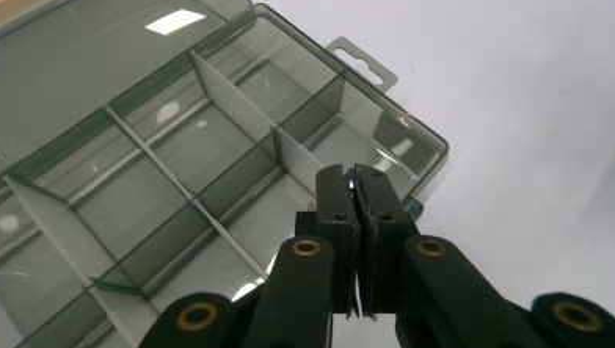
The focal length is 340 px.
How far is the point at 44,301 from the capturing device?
161 millimetres

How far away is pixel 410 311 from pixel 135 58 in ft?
0.714

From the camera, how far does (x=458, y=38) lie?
9.07 inches

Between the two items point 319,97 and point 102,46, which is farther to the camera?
point 102,46

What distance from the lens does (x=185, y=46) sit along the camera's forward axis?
0.219m

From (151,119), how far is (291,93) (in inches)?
3.27

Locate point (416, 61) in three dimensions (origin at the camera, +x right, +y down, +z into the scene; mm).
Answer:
(72, -74, 222)

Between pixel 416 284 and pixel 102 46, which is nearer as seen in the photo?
pixel 416 284

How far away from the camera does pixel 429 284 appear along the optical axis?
0.060 m

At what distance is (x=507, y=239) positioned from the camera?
0.177m

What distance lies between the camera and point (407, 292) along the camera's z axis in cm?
7.4

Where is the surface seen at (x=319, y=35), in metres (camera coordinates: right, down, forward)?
(0.008, -0.094, 0.229)

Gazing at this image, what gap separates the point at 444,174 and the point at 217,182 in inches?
4.91

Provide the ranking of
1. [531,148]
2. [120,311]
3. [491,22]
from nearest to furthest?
[120,311]
[531,148]
[491,22]

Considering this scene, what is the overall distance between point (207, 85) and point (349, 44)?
8.0 centimetres

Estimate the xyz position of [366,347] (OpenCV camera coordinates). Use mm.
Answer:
(27, 80, 157)

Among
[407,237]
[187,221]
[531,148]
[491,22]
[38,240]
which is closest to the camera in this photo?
[407,237]

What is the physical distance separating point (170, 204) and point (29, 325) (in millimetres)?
80

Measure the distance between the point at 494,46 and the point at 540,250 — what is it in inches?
5.42

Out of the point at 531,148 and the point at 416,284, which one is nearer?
the point at 416,284

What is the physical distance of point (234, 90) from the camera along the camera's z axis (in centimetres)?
16.0

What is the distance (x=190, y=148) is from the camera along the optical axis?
0.635ft

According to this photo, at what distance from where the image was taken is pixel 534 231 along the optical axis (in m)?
0.179
